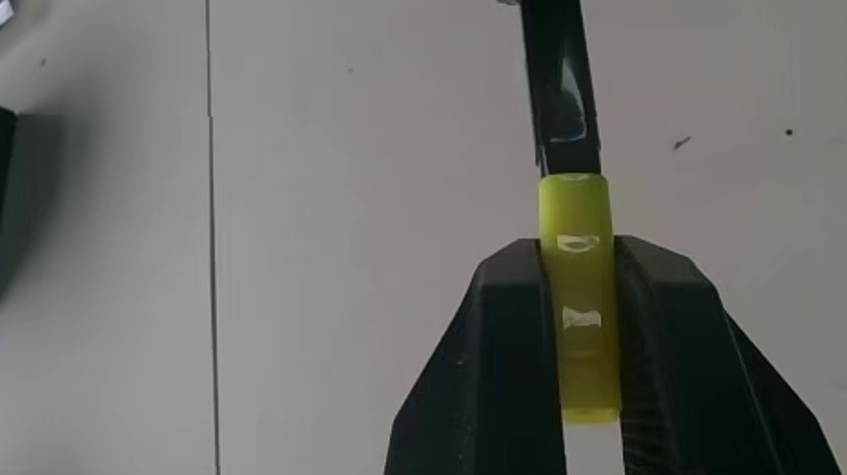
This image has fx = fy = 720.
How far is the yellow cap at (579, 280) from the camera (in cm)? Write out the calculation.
Physical size ≈ 3.1 cm
Endpoints: (572, 176), (590, 422)
Size in the image = √((590 − 572)² + (422 − 176)²) = 247 px
Depth = focal length × physical size ÷ size in the image = 720 × 3.1 ÷ 247 = 9.0 cm
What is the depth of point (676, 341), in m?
0.069
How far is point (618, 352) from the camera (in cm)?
8.8
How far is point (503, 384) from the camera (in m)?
0.066
